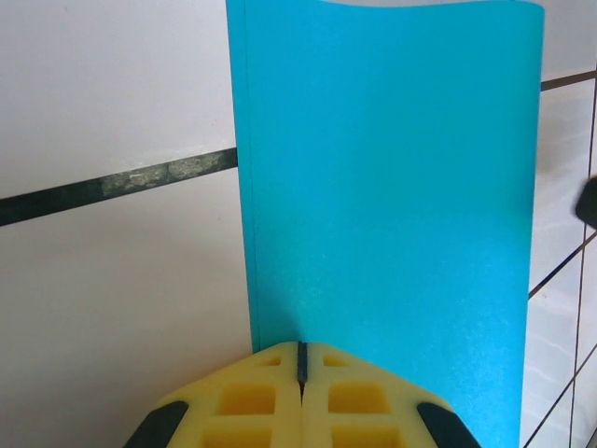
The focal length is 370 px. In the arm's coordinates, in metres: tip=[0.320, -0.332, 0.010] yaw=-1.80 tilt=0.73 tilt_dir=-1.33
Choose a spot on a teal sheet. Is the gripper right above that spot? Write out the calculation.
Teal sheet: pixel (386, 120)
Spot straight below the gripper: (296, 356)
Error right in the image ≈ 0.031 m
Error up in the image ≈ 0.062 m
Image right, in the arm's axes = (cos(yaw), sin(yaw)) = (cos(-1.80), sin(-1.80)) = (-0.227, -0.974)
Image up, in the arm's axes = (-sin(yaw), cos(yaw)) = (0.974, -0.227)
Move = error right × image right + error up × image up = 0.031 × (-0.227, -0.974) + 0.062 × (0.974, -0.227) = (0.053, -0.044) m
New position = tip + move = (0.320, -0.332) + (0.053, -0.044) = (0.373, -0.376) m
Length of the move = √(0.053² + (-0.044)²) = 0.069 m
Lined up (within 0.02 m)? 0.069 ≥ 0.02, so no
